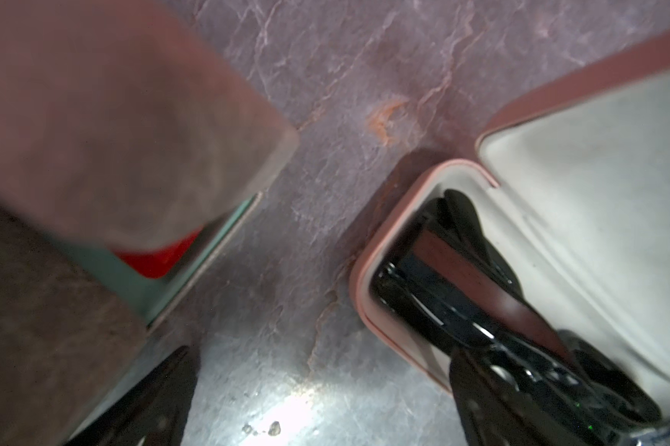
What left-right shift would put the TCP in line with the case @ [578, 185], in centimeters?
8.2 cm to the right
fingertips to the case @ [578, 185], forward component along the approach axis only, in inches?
0.6 in
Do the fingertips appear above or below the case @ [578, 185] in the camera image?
below
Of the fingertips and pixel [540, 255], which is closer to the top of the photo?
pixel [540, 255]
